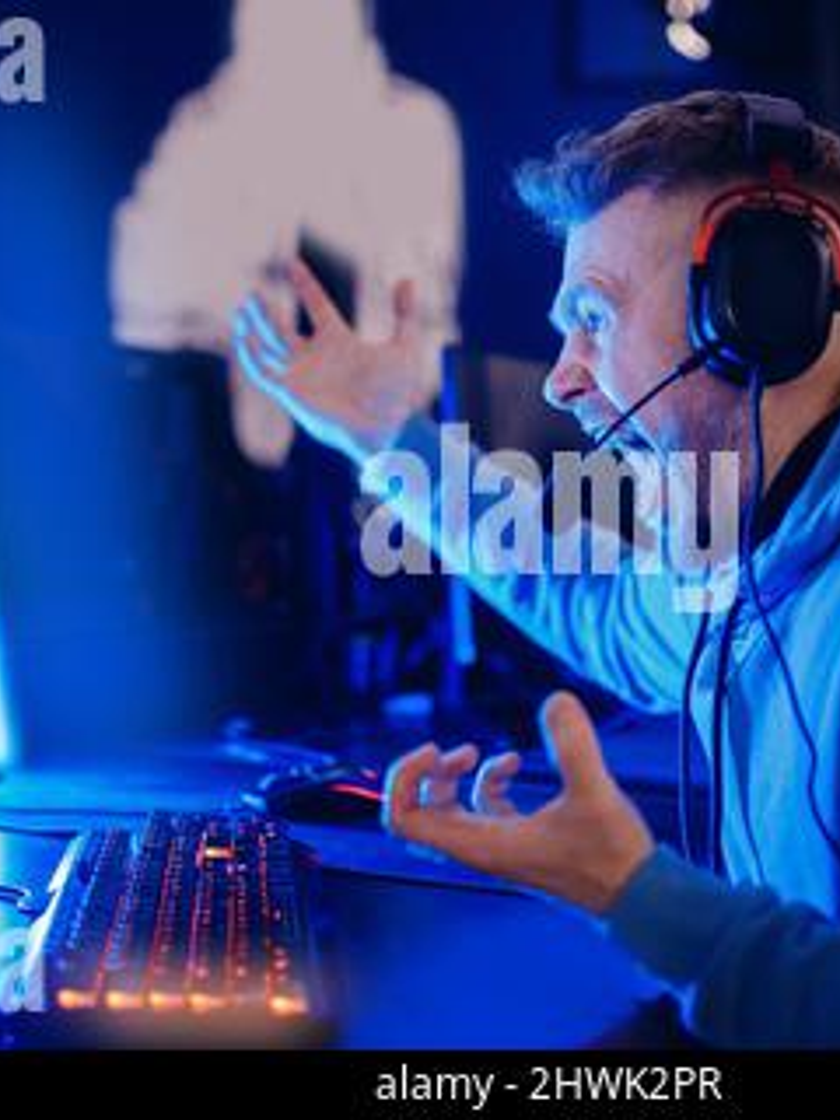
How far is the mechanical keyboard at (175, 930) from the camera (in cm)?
73.1
